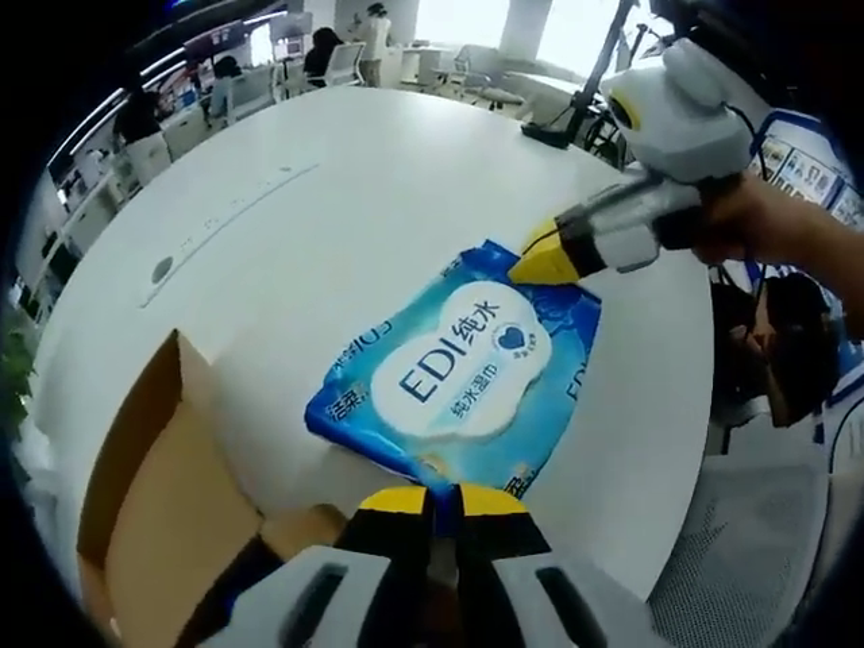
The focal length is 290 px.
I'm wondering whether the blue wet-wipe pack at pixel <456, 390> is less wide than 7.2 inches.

yes

